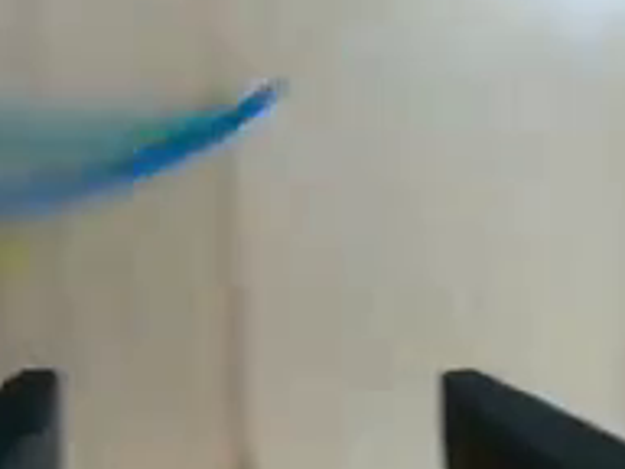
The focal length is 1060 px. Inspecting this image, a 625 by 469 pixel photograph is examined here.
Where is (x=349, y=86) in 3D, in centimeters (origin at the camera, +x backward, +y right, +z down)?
(-14.6, 0.5, -2.0)

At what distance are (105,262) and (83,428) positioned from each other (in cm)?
2.2

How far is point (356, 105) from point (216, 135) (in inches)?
0.85

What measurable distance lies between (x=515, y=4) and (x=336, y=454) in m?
0.07

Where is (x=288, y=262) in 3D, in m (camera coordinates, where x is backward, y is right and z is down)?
(-0.145, -0.004, 0.004)

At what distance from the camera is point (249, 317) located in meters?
0.14

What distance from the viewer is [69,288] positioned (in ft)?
0.43

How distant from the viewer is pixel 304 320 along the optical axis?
0.486 feet

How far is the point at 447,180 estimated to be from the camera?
0.515 feet

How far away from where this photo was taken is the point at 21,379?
97 millimetres

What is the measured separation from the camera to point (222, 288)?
0.462 ft

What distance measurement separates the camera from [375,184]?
0.494 ft

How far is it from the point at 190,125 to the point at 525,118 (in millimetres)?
55

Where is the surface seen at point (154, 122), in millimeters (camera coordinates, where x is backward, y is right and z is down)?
(-132, -20, -14)

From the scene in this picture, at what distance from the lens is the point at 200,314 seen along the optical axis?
5.50 inches

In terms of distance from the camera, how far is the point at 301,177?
14.4 centimetres

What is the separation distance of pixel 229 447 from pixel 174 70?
0.05m
